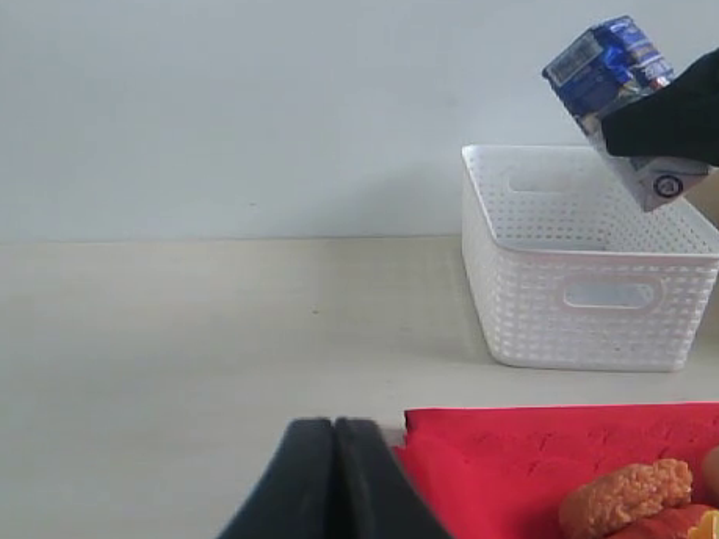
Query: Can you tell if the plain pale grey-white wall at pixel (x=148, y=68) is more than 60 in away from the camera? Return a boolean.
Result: false
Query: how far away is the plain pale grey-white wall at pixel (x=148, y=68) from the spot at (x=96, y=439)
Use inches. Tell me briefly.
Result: roughly 13 in
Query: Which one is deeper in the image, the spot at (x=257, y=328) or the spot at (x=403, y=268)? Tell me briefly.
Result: The spot at (x=403, y=268), by depth.
